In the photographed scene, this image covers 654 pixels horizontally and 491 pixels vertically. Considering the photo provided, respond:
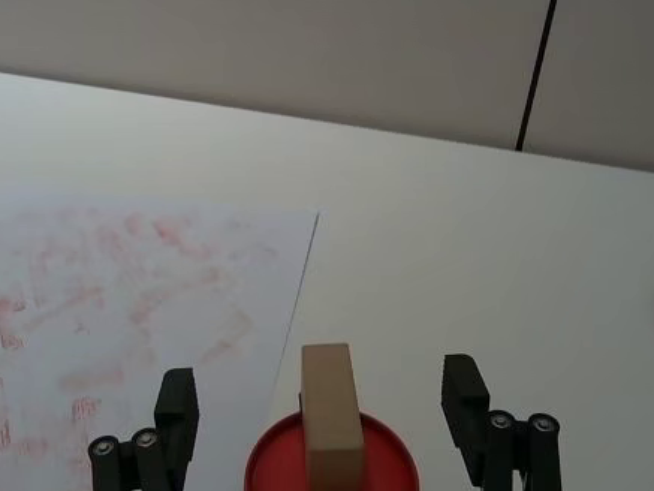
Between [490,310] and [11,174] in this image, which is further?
[11,174]

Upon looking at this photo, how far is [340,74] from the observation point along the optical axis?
1.465 ft

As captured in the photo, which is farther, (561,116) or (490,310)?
(561,116)

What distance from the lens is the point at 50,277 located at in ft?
1.038

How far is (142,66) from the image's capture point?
1.596ft

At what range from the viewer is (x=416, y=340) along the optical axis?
29.4 cm

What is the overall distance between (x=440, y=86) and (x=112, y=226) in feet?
0.823

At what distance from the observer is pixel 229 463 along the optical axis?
23.8 cm

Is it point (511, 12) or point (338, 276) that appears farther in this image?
point (511, 12)

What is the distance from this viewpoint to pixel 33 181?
0.386 m

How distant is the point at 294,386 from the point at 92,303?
11.8cm

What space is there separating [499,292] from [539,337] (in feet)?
0.110

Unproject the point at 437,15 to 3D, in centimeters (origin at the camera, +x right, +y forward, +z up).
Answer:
(7.6, 40.3, 15.8)

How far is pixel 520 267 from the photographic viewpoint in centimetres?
33.7

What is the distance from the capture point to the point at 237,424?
252 millimetres

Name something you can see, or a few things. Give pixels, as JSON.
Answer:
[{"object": "stamp", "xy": [329, 413]}]

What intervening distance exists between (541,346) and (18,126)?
402 millimetres

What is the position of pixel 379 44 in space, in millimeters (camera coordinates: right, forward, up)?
(38, 425, 146)
